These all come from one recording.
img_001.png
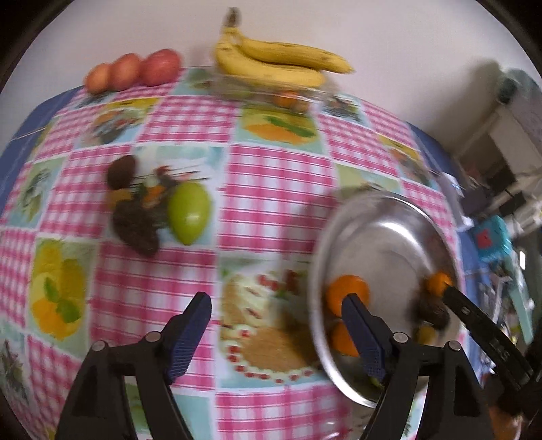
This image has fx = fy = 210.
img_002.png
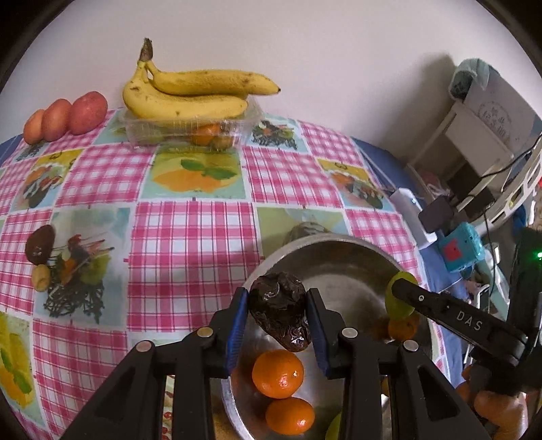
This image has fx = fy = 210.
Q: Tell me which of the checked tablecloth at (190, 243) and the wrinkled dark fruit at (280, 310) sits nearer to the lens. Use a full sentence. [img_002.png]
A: Out of the checked tablecloth at (190, 243) and the wrinkled dark fruit at (280, 310), closest to the camera is the wrinkled dark fruit.
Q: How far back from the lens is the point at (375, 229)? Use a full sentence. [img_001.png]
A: The image puts the point at (375, 229) at a depth of 223 millimetres.
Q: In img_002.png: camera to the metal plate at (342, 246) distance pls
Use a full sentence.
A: The metal plate at (342, 246) lies at roughly 202 millimetres from the camera.
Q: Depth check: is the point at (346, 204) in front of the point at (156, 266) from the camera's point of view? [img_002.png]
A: No.
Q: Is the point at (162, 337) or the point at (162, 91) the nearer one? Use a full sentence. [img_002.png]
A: The nearer to the camera, of the point at (162, 337) and the point at (162, 91), is the point at (162, 337).
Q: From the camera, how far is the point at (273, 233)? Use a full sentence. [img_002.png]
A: From where the picture was taken, the point at (273, 233) is about 210 millimetres away.
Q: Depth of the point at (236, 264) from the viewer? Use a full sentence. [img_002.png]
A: The z-distance from the camera to the point at (236, 264) is 184 millimetres.
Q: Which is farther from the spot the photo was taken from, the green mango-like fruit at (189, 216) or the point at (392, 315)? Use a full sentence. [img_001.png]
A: Comparing the green mango-like fruit at (189, 216) with the point at (392, 315), the object at greater depth is the point at (392, 315).
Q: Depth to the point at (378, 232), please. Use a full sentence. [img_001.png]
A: In camera coordinates, the point at (378, 232) has a depth of 223 millimetres.
